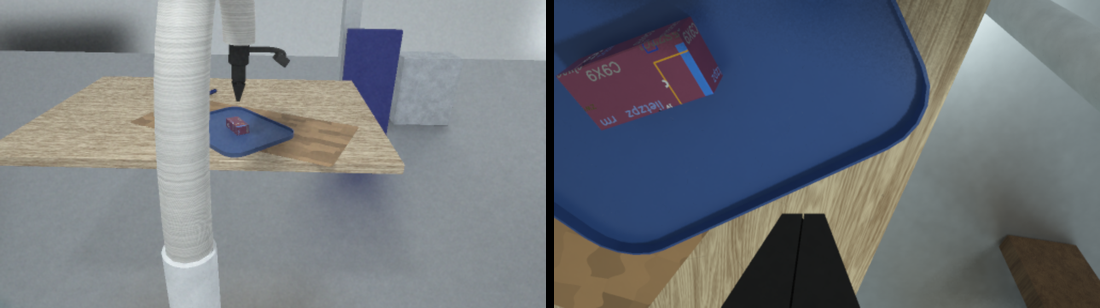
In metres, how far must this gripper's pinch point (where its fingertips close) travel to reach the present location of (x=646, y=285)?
0.322

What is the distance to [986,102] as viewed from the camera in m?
1.055

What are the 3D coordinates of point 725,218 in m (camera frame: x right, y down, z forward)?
(-0.084, 0.054, 0.305)

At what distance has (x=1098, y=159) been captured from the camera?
1.181m

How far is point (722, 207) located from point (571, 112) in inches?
5.02

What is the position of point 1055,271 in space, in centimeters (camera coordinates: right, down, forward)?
(80.5, 41.4, 129.4)

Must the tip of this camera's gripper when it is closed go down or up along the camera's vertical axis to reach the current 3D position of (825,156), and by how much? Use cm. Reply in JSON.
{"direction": "up", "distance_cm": 2.3}

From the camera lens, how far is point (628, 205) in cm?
30.7

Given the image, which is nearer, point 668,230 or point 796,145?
point 796,145

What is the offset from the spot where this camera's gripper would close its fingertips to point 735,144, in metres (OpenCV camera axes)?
(-0.058, -0.032, 0.132)

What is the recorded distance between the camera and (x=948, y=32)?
223 millimetres

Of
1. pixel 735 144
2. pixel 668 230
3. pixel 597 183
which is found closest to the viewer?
pixel 735 144

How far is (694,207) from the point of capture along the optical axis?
308mm

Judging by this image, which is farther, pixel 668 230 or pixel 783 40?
pixel 668 230

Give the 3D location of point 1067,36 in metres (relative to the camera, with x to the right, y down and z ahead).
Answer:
(0.384, -0.187, 0.585)

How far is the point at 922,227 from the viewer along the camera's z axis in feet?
4.505

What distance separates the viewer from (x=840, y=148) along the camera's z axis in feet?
0.891

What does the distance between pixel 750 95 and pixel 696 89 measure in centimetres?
4.1

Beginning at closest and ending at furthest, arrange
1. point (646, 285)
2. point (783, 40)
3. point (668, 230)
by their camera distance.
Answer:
point (783, 40), point (668, 230), point (646, 285)

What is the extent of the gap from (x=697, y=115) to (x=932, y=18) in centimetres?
16.6

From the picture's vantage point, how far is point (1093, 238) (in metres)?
1.413

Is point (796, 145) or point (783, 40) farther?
point (796, 145)

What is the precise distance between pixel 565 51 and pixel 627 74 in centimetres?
5.6

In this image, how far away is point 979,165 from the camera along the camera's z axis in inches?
47.07

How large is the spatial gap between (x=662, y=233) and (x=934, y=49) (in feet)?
0.892

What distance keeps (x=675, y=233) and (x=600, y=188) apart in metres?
0.072
